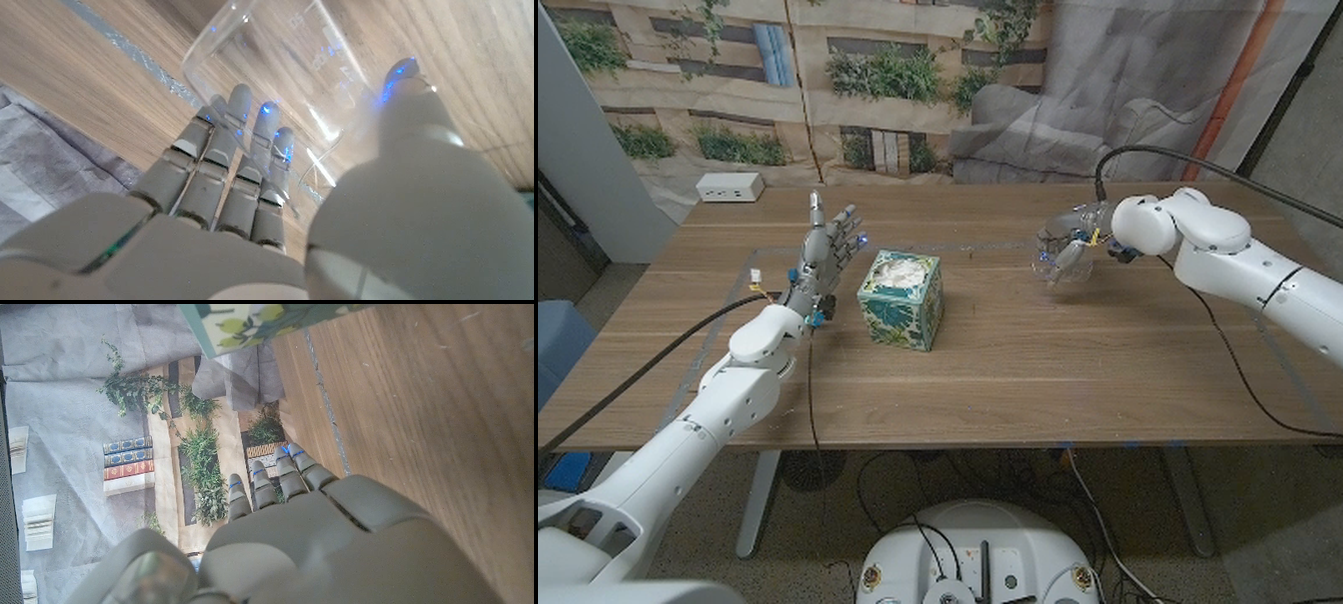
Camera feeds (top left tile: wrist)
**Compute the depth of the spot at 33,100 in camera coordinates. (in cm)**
37.4cm.

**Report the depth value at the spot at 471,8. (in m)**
0.153m.

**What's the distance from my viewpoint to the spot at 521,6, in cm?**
14.7cm.

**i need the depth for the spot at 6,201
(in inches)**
12.7in.

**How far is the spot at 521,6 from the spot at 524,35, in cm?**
1.7cm.

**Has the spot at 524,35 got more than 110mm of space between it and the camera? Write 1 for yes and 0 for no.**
1

